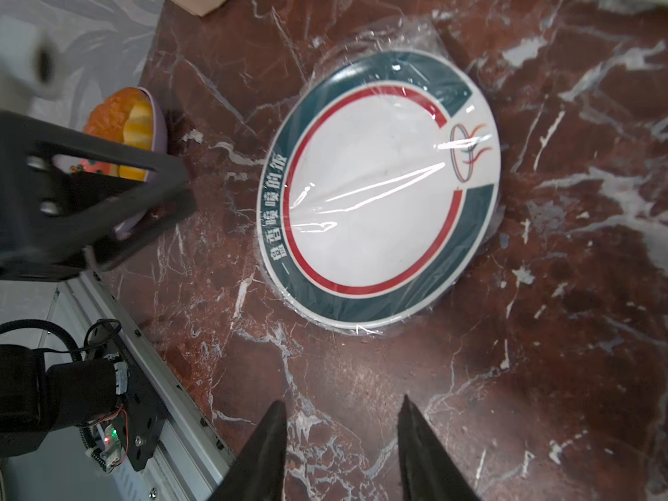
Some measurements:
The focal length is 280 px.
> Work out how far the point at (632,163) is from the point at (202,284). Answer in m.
0.341
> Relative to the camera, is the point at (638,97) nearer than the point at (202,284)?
yes
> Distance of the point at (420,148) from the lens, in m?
0.190
